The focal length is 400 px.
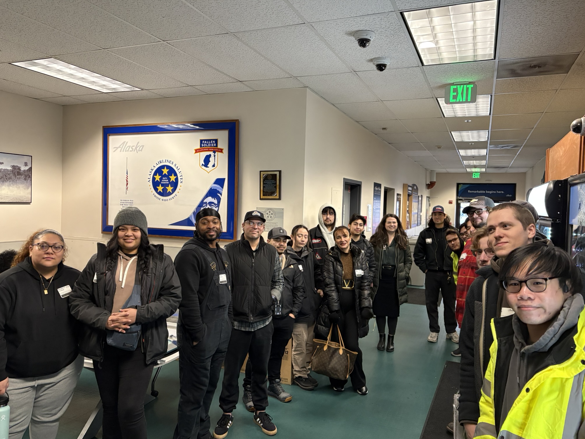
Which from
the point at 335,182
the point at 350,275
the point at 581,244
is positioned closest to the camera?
the point at 581,244

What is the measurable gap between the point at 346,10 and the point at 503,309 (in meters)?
2.17

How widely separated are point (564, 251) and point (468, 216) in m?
3.09

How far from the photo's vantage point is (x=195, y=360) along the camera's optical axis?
2531 millimetres

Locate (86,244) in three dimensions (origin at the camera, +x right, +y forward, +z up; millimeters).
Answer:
(-3006, 5902, -358)

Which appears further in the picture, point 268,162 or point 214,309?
point 268,162

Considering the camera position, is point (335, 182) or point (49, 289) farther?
point (335, 182)

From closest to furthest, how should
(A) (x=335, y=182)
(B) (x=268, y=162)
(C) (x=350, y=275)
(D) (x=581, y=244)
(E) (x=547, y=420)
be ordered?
(E) (x=547, y=420), (D) (x=581, y=244), (C) (x=350, y=275), (B) (x=268, y=162), (A) (x=335, y=182)

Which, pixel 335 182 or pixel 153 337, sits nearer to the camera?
pixel 153 337

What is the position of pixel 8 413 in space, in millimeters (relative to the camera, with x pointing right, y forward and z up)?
(-1381, 1968, -941)

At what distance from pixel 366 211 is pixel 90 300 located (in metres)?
5.81

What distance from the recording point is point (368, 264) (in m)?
4.10

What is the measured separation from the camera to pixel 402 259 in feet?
15.6

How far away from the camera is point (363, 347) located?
482 cm

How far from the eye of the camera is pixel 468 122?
255 inches

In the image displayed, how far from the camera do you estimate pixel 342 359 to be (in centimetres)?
343

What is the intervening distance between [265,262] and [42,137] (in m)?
4.50

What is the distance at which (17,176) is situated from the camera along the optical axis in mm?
5390

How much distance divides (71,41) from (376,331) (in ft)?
15.5

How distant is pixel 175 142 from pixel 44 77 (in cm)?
156

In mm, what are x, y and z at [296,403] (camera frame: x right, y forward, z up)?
(37, 3361, -1532)

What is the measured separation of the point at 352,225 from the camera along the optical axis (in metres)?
4.34

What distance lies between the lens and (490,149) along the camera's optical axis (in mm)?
9390
